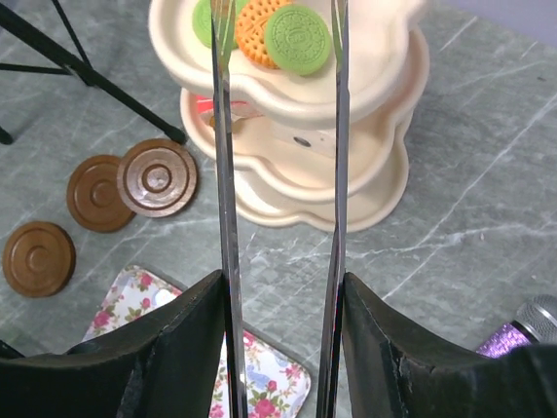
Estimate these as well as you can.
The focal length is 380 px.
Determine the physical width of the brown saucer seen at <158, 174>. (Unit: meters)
0.113m.
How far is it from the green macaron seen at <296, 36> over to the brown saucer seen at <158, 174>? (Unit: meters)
0.339m.
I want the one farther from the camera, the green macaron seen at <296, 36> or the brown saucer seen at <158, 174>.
The brown saucer.
